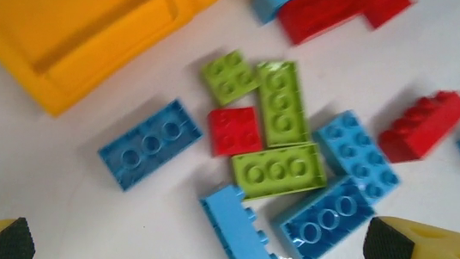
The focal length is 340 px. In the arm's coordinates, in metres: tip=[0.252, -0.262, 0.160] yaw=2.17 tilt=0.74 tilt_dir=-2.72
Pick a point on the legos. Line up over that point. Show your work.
Legos: pixel (280, 105)
Spot straight below the gripper: (162, 217)
Offset right in the image ≈ 0.086 m
Offset up in the image ≈ 0.079 m
Image right, in the arm's axes = (cos(yaw), sin(yaw)) = (cos(2.17), sin(2.17)) = (-0.564, 0.826)
Image up, in the arm's axes = (-sin(yaw), cos(yaw)) = (-0.826, -0.564)
Move = offset right · image right + offset up · image up = 0.086 · (-0.564, 0.826) + 0.079 · (-0.826, -0.564) = (-0.114, 0.026) m
Goal = tip + move = (0.252, -0.262) + (-0.114, 0.026) = (0.138, -0.236) m
Length of the move = √((-0.114)² + 0.026²) = 0.117 m
Lined up before the move (within 0.02 m)? 0.117 ≥ 0.02, so no
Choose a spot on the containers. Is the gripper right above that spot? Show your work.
Containers: pixel (112, 62)
Spot straight below the gripper: (162, 217)
Offset right in the image ≈ -0.035 m
Offset up in the image ≈ 0.096 m
Image right, in the arm's axes = (cos(yaw), sin(yaw)) = (cos(2.17), sin(2.17)) = (-0.564, 0.826)
Image up, in the arm's axes = (-sin(yaw), cos(yaw)) = (-0.826, -0.564)
Move = offset right · image right + offset up · image up = -0.035 · (-0.564, 0.826) + 0.096 · (-0.826, -0.564) = (-0.060, -0.083) m
Goal = tip + move = (0.252, -0.262) + (-0.060, -0.083) = (0.192, -0.345) m
Length of the move = √((-0.060)² + (-0.083)²) = 0.102 m
Lined up (within 0.02 m)? 0.102 ≥ 0.02, so no
